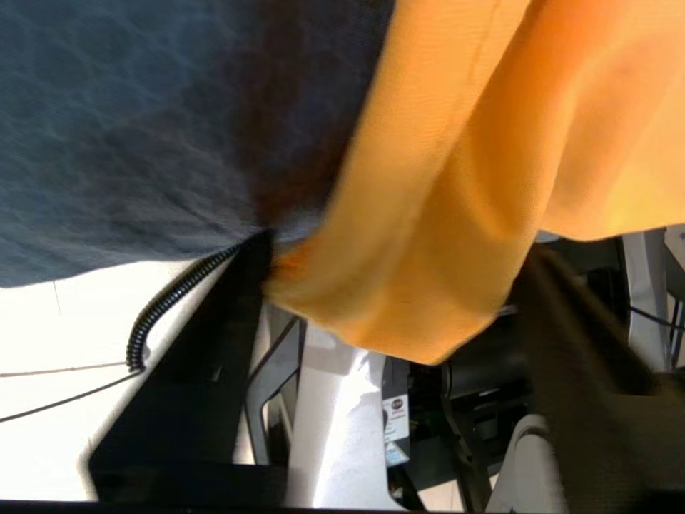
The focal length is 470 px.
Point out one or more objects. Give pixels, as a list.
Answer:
- shirt [410, 285]

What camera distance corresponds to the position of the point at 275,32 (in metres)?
0.071

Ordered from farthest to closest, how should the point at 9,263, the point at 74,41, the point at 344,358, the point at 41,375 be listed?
the point at 41,375 > the point at 344,358 > the point at 9,263 > the point at 74,41

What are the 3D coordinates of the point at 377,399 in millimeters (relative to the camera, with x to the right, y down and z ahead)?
(37, 150, 490)

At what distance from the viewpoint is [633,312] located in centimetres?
54.2

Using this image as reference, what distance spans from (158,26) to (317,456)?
48.1 cm

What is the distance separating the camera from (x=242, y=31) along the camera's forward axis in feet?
0.224

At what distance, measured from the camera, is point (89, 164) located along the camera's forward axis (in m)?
0.083

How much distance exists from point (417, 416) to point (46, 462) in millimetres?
527

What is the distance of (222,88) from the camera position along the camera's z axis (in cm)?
7.5

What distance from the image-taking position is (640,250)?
525 millimetres

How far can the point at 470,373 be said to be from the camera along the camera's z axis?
54.6 centimetres

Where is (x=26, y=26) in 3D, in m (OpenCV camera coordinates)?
(-0.042, -0.030, 0.062)

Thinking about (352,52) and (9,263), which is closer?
(352,52)

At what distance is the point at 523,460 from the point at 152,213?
0.365 meters

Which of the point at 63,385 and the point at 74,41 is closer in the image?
the point at 74,41

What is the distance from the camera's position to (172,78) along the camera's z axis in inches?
2.77

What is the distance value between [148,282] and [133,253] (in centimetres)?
55.2
